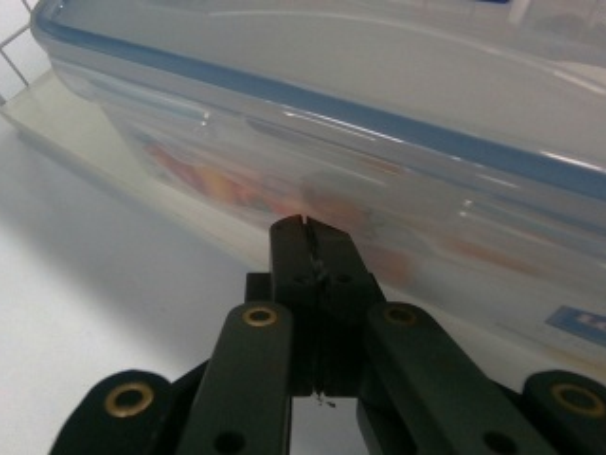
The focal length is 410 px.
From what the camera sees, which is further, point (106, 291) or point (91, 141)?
point (91, 141)

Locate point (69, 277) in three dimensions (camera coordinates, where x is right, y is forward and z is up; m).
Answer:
(-0.094, 0.158, -0.020)

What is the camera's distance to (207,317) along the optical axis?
0.144 meters

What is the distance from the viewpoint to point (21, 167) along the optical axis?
19.5 centimetres

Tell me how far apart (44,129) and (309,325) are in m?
0.199

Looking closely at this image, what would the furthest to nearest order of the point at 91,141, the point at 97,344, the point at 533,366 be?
1. the point at 91,141
2. the point at 97,344
3. the point at 533,366

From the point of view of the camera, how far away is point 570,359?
0.107 metres

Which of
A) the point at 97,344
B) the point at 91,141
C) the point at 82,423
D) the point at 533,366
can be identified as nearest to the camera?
the point at 82,423

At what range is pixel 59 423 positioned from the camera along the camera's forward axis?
129 millimetres

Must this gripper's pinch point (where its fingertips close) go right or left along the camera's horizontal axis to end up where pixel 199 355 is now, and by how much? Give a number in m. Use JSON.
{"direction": "left", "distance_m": 0.035}

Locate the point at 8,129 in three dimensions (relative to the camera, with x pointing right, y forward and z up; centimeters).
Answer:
(-16.1, 21.2, 5.4)

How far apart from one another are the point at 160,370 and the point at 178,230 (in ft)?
0.183

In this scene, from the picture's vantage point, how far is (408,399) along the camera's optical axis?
59 mm

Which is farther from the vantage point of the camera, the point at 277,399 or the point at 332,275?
the point at 332,275

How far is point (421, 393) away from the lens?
0.185ft

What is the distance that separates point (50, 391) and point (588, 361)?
16.0cm

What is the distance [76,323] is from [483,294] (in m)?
0.137

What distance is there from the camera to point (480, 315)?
0.372 ft

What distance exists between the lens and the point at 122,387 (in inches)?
2.27

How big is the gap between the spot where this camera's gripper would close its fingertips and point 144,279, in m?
0.075

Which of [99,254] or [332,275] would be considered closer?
[332,275]

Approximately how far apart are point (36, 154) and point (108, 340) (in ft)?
0.382

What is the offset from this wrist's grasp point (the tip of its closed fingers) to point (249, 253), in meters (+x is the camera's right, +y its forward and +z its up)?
(-0.020, 0.043, -0.003)

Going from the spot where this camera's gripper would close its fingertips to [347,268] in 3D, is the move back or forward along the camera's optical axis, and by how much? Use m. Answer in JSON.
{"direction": "back", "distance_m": 0.028}

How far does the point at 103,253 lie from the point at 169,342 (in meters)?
0.051

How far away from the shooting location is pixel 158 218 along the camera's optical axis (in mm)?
169

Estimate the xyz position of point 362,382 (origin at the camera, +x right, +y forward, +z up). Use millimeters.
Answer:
(11, 79, -29)
